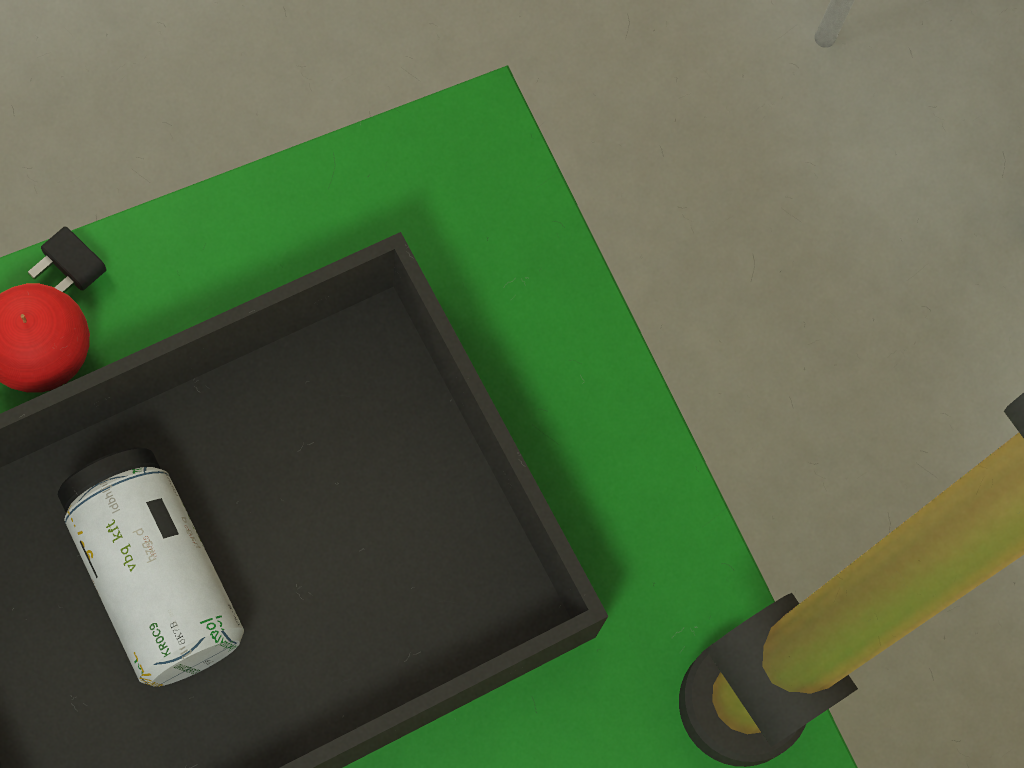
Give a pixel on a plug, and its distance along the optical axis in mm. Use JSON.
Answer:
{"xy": [69, 261], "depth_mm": 1353}

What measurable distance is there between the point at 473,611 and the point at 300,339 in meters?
0.231

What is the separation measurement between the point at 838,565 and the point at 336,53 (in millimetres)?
914

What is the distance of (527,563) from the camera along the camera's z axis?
4.339ft

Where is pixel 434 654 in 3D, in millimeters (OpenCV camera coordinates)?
(-53, 184, 1298)

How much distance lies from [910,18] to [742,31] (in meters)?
0.230

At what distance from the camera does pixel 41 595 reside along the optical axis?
4.240ft

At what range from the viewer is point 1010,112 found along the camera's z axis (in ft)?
8.271

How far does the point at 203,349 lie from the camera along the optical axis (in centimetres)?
130.4

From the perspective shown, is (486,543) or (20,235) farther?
(20,235)

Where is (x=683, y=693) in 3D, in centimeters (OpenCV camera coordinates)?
(11.5, 20.7, 128.1)

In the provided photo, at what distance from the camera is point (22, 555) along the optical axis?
1300mm

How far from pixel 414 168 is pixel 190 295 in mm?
190

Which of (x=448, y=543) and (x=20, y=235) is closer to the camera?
(x=448, y=543)

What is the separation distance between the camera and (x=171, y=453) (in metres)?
1.329

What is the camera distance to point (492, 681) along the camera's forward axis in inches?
49.28

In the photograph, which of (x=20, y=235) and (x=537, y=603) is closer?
(x=537, y=603)

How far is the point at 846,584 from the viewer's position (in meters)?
1.058
